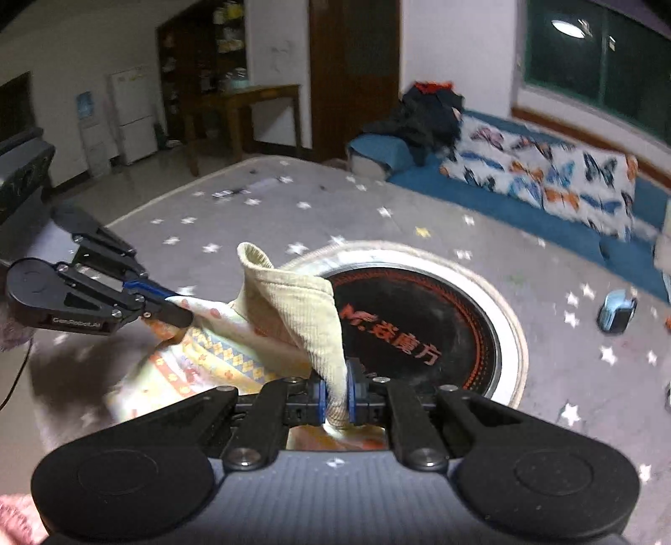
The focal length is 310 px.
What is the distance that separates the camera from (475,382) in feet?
0.86

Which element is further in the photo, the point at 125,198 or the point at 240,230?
the point at 125,198

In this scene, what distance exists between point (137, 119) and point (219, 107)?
2.33 meters

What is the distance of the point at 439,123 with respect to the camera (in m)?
1.48

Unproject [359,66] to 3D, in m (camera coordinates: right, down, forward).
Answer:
(0.192, -1.759, 1.986)

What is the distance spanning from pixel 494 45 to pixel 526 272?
74.24 inches

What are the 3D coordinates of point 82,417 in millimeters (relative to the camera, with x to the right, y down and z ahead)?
(-252, 127, 213)

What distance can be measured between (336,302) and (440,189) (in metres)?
1.28

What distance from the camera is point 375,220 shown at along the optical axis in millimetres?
489

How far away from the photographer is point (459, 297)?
0.35 metres

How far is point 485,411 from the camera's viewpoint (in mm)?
73

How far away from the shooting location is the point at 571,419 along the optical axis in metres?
0.21

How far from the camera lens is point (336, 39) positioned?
76.41 inches

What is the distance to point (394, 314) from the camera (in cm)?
33.5

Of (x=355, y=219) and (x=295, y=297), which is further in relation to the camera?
(x=355, y=219)

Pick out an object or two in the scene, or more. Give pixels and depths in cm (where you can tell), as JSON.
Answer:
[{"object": "ribbed waistband", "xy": [302, 310], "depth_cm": 11.9}, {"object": "white ring", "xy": [420, 327]}]

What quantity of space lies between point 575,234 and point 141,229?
5.437 ft

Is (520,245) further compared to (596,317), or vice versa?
(520,245)
